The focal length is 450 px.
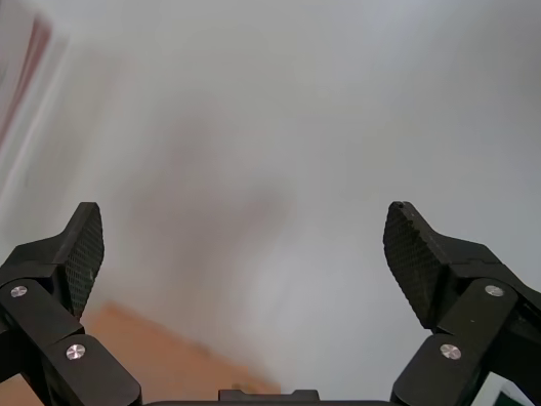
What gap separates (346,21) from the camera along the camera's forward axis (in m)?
0.440

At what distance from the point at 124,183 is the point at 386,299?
0.268 meters

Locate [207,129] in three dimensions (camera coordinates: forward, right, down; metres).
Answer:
(0.412, -0.060, -0.069)

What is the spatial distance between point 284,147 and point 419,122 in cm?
13.4

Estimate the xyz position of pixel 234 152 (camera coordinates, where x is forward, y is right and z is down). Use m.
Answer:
(0.417, -0.035, -0.048)

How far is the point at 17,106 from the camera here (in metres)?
0.379

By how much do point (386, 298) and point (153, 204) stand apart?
23.6 centimetres

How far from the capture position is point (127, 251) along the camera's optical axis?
395 millimetres

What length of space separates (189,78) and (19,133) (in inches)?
6.51

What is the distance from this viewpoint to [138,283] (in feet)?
1.297

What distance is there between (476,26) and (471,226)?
0.195 meters

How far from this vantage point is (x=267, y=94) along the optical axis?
1.393ft

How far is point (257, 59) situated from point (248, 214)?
147 mm

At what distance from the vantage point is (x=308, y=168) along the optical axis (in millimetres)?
430

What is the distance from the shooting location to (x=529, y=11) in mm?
466

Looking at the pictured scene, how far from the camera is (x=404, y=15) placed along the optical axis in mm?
450

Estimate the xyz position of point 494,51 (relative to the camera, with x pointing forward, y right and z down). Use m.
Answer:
(0.461, 0.215, -0.148)

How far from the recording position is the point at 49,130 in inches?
15.17
